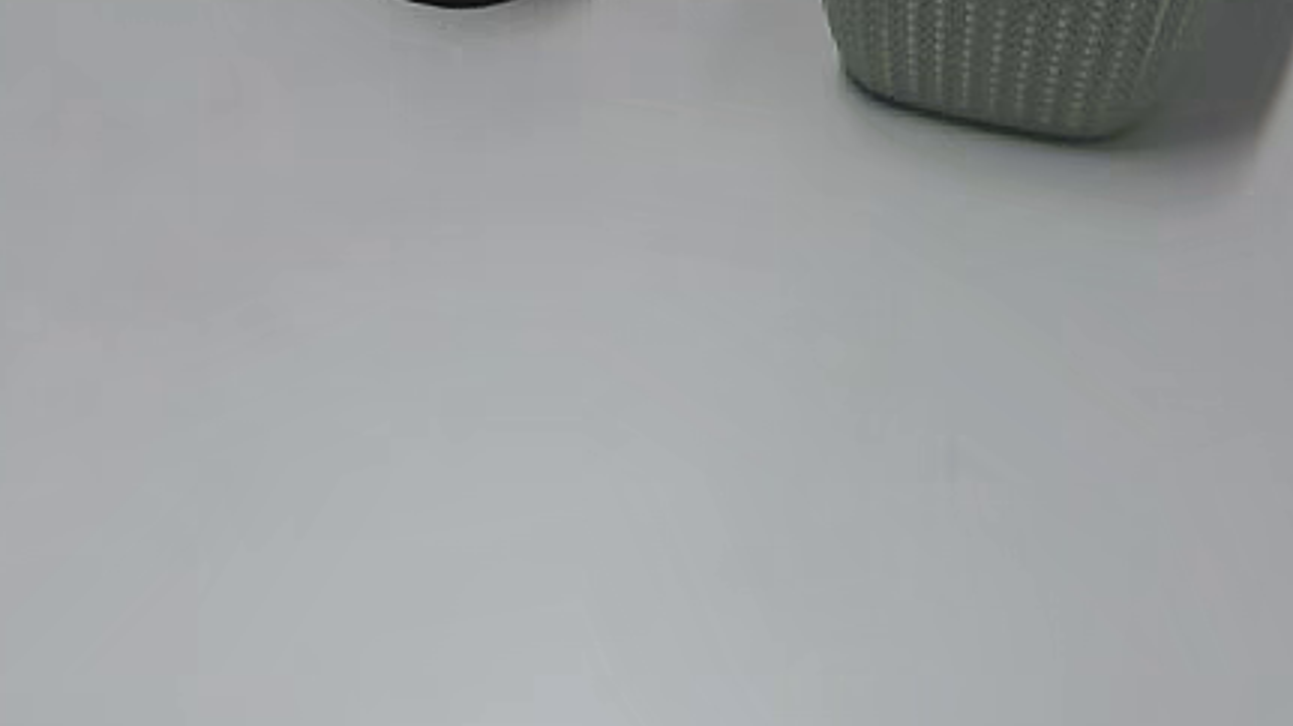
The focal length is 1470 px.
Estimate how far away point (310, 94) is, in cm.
54.6
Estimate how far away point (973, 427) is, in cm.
44.9
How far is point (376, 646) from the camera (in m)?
0.400
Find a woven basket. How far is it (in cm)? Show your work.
Pixel: (1030, 43)
Edges: (829, 22), (1201, 22)
Size in pixels = 1201 - 829 = 372 px
Real size ≈ 12.7 cm
Depth = focal length · real size / size in pixels = 1470 · 12.7 / 372 = 50.2 cm
